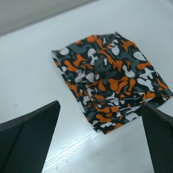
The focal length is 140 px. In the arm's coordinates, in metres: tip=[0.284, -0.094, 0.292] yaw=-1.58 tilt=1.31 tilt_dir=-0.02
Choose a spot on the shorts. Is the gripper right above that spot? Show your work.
Shorts: at (110, 79)
Spot straight below the gripper: (100, 134)
Error right in the image: about 0.031 m
Error up in the image: about 0.161 m
Image right, in the arm's axes = (cos(yaw), sin(yaw)) = (cos(-1.58), sin(-1.58)) = (-0.009, -1.000)
Image up, in the arm's axes = (-sin(yaw), cos(yaw)) = (1.000, -0.009)
Move = error right * image right + error up * image up = 0.031 * (-0.009, -1.000) + 0.161 * (1.000, -0.009) = (0.161, -0.032) m
Goal = tip + move = (0.284, -0.094) + (0.161, -0.032) = (0.445, -0.126) m
Distance to move = sqrt(0.161^2 + (-0.032)^2) = 0.164 m
Lined up (within 0.02 m)? 0.164 >= 0.02, so no
